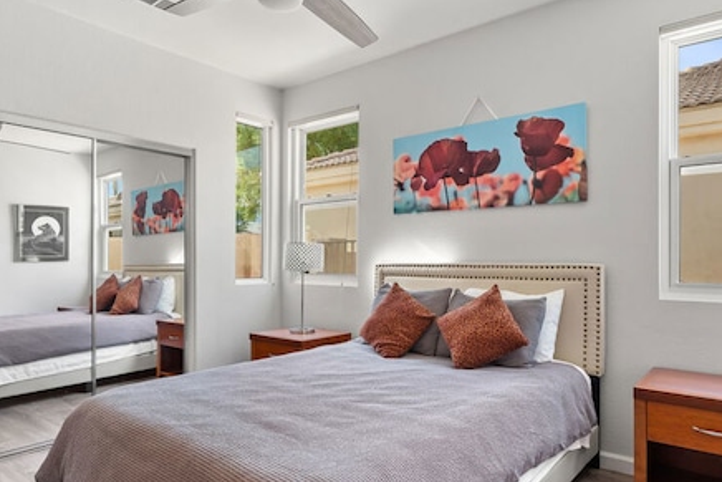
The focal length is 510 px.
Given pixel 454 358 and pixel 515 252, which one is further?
pixel 515 252

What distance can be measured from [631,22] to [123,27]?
3.23 meters

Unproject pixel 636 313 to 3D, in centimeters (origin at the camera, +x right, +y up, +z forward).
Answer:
(153, -40, 274)

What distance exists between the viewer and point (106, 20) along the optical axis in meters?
3.58

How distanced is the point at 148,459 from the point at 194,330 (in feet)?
8.41

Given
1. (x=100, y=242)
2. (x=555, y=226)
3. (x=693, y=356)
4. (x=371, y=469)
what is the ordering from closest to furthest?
(x=371, y=469) < (x=693, y=356) < (x=555, y=226) < (x=100, y=242)

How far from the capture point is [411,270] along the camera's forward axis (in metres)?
3.73

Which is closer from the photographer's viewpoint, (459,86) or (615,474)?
(615,474)

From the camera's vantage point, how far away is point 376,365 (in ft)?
8.92

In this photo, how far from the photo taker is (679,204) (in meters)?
2.71

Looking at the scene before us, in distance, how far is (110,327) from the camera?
3.77 meters

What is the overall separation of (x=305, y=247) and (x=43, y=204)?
70.0 inches

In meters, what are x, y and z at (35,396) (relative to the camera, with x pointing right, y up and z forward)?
(-2.14, -1.04, 3.51)

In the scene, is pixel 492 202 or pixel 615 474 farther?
pixel 492 202

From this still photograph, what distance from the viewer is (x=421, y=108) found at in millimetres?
3810

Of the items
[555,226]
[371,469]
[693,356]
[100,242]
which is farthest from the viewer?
[100,242]

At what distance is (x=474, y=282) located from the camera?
10.9 feet

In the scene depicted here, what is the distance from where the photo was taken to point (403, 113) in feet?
12.9

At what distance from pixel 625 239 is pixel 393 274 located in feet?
5.37

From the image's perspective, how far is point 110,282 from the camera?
3.77 m

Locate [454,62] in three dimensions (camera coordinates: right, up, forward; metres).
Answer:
(0.66, 1.24, 3.63)

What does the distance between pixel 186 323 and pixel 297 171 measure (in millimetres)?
1664

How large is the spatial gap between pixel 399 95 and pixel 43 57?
2337 mm
